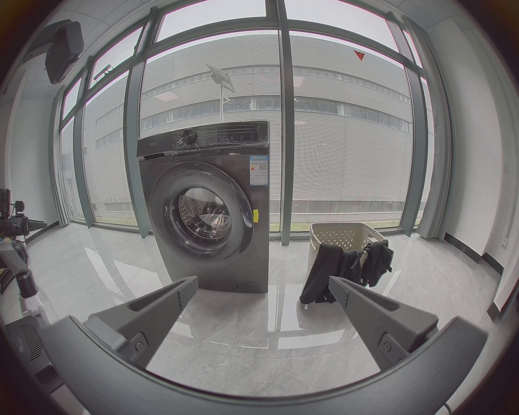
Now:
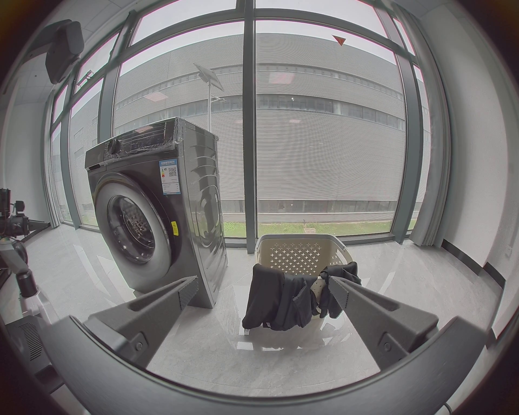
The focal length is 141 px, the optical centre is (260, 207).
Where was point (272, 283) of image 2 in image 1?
[335, 256]
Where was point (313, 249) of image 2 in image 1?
[348, 235]
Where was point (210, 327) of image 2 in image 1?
[269, 309]
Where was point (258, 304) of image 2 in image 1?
[321, 277]
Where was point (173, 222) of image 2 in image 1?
[255, 210]
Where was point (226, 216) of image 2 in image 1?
hidden
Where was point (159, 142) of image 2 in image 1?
[252, 139]
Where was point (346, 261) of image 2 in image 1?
[378, 241]
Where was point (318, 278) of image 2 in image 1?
[364, 252]
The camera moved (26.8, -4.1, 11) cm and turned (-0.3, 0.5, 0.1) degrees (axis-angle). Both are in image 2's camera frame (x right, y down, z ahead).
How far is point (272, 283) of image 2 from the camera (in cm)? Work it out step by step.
Match in image 1: (335, 256)
Lens distortion: too large to triangulate
Estimated depth: about 41.7 cm
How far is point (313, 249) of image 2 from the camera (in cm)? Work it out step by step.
Match in image 1: (348, 235)
Lens distortion: too large to triangulate
Estimated depth: about 66.4 cm
